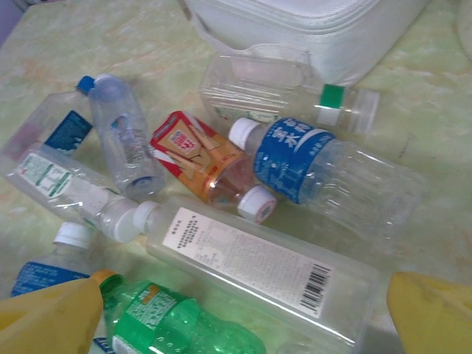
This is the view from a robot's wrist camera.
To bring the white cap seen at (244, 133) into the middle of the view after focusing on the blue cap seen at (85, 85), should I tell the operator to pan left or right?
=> right
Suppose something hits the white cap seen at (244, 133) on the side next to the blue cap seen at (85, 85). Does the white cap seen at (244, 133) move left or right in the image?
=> right
